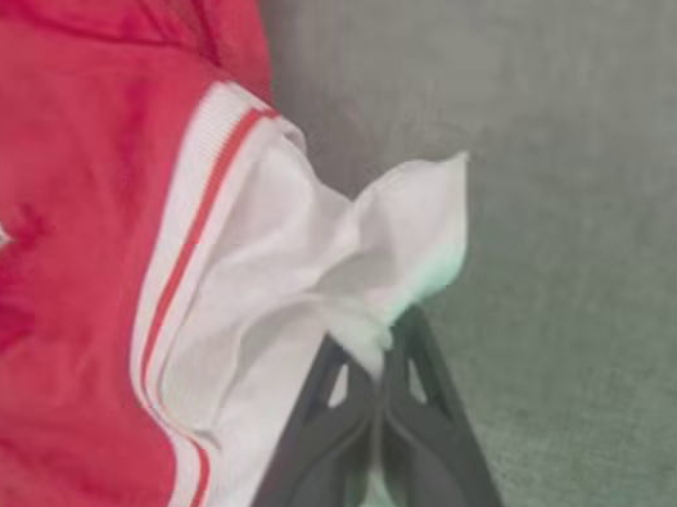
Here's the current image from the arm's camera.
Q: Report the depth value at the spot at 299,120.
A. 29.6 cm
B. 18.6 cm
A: B
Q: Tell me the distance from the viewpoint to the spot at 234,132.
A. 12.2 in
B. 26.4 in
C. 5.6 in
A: C
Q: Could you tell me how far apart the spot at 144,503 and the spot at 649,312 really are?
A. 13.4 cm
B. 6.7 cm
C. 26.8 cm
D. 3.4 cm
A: A
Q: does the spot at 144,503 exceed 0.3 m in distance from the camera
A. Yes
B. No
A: B
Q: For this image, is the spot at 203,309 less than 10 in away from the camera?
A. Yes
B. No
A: A
